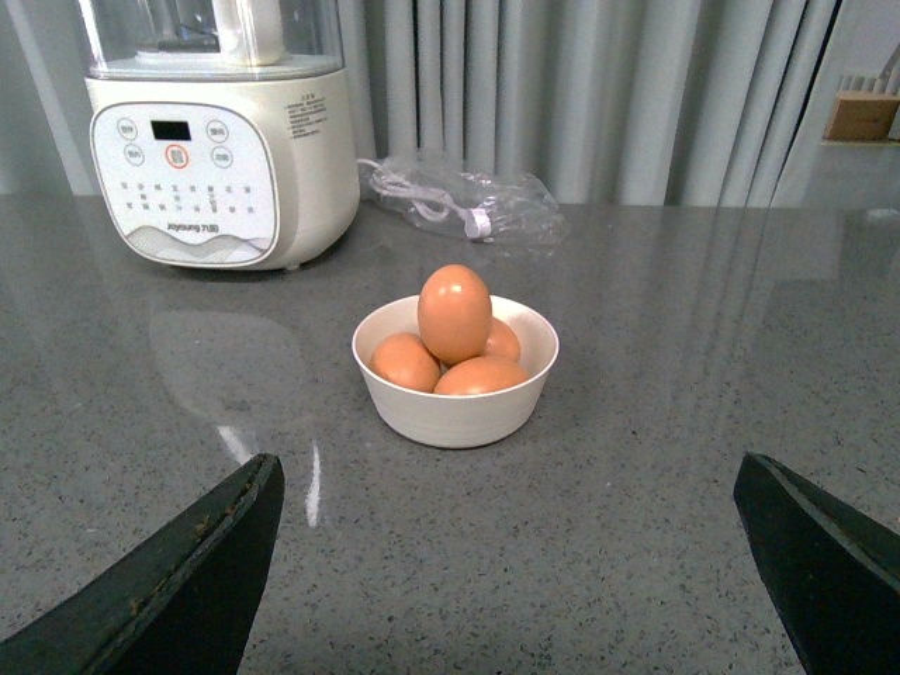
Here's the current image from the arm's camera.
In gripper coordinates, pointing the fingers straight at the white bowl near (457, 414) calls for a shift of 0.2 in to the left and 4.0 in down.
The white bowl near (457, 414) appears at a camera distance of 11.0 in.
